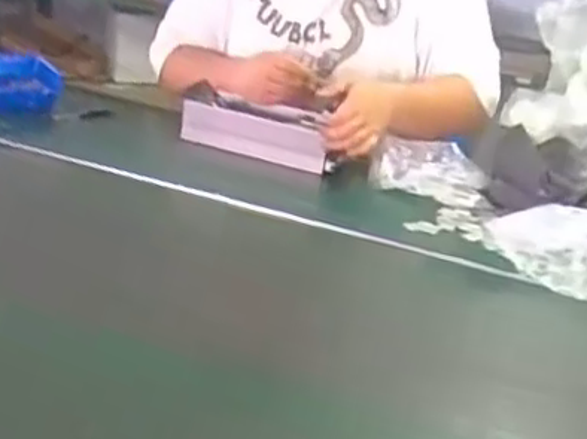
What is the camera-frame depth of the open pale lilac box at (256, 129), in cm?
138.4
